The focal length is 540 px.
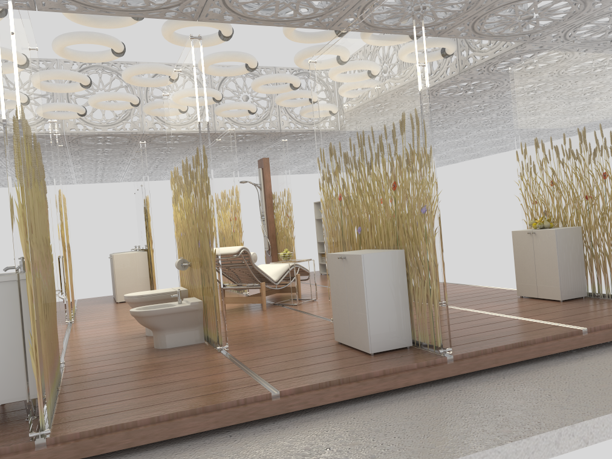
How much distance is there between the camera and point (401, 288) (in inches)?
155

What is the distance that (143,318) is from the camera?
4.64m

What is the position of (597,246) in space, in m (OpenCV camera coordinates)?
(2.89, 0.17, 5.31)

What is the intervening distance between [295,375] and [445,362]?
1016 millimetres

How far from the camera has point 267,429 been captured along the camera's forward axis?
3.03m

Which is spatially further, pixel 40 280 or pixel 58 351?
pixel 58 351

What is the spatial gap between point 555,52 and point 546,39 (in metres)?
0.41

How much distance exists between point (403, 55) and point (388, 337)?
2.01m

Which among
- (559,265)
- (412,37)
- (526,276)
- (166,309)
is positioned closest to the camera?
(412,37)

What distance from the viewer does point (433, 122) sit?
34.2 ft

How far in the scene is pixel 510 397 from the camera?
10.5 ft

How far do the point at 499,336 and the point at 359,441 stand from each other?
1.81 metres

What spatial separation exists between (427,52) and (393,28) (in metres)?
4.16

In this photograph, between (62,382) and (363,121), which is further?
(363,121)

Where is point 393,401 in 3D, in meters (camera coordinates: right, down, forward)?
(0.54, 1.06, 3.30)

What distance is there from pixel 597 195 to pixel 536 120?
1114 mm

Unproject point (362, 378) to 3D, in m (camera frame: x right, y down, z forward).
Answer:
(0.36, 0.94, 3.38)

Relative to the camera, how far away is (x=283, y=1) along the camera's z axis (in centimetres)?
435

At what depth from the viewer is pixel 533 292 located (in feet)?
18.5

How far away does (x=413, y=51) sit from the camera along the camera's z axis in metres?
3.66

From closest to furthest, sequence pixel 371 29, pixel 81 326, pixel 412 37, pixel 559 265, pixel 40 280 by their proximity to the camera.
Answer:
pixel 40 280 < pixel 412 37 < pixel 371 29 < pixel 559 265 < pixel 81 326

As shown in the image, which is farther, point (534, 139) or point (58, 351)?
point (534, 139)

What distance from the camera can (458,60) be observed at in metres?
7.12
